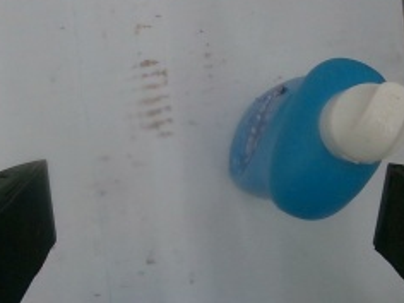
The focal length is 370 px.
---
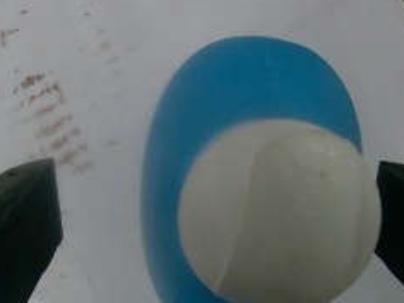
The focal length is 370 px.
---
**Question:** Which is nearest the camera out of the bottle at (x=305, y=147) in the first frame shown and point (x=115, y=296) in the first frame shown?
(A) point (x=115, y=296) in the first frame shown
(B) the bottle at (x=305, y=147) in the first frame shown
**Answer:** (B) the bottle at (x=305, y=147) in the first frame shown

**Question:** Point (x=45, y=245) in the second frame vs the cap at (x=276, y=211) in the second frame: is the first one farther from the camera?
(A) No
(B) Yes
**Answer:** (B) Yes

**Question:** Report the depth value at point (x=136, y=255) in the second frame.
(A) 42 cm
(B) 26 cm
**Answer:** (B) 26 cm

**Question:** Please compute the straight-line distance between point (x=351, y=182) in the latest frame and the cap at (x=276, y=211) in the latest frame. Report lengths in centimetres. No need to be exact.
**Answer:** 1 cm.

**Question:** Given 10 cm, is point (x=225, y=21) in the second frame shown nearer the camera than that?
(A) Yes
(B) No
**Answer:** (B) No

